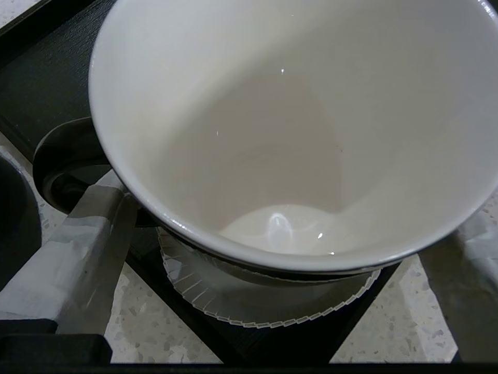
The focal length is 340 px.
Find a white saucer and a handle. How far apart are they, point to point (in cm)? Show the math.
White saucer: at (248, 304), depth ≈ 13.9 cm
Handle: at (54, 185), depth ≈ 10.5 cm
Gap in the image plane ≈ 7.8 cm
Depth gap = 13.9 − 10.5 = 3.4 cm
Straight-line distance = √(gap in the image plane² + depth gap²) = √(7.8² + 3.4²) = 8.5 cm
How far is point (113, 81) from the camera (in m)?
0.08
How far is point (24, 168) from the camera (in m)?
0.19
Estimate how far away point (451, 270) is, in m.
0.09
